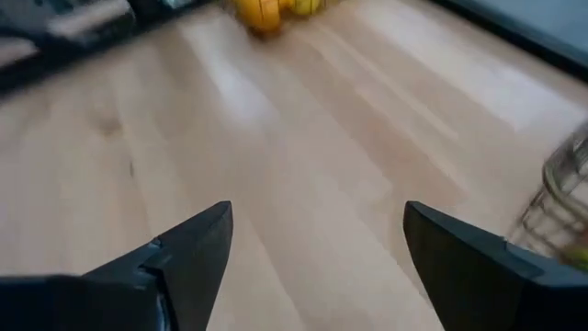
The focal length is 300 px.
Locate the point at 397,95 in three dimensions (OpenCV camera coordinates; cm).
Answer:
(12.0, -8.3, 34.9)

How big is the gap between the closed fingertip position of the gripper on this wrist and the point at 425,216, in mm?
34

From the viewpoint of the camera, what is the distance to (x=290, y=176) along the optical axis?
317 millimetres

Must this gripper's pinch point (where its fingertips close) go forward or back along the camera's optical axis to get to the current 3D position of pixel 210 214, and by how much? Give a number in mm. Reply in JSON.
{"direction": "back", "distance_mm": 18}

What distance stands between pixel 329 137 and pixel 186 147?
180 mm

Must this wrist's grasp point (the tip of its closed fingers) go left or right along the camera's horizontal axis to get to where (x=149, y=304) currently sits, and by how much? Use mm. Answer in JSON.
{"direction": "left", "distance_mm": 38}

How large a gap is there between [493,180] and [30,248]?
0.497m

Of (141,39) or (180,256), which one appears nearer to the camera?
(180,256)

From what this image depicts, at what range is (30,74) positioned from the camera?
512 millimetres

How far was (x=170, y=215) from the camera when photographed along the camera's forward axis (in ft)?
1.046

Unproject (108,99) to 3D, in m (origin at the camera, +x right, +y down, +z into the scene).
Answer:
(-0.290, -0.102, 0.459)

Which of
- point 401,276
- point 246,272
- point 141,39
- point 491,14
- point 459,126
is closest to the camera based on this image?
point 401,276

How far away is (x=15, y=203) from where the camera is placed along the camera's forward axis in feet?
1.247

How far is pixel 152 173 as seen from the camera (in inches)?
14.22

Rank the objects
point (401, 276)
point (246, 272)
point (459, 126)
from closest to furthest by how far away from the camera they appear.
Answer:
point (401, 276) → point (246, 272) → point (459, 126)

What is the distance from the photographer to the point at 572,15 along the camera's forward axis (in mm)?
359

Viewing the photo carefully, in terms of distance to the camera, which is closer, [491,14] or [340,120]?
[340,120]

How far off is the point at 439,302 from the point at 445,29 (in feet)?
1.335

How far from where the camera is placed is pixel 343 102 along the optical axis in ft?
1.179

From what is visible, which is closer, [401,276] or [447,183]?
[401,276]

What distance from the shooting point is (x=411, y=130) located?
31.9 cm

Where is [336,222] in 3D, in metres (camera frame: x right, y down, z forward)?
(0.039, 0.054, 0.280)

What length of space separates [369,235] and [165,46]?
460 mm

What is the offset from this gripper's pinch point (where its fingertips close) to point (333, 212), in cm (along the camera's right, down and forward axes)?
(2.7, 2.7, 17.7)

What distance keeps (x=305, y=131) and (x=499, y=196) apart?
0.201 metres

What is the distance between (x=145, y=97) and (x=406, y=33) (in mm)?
387

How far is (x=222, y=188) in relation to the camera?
32.5 centimetres
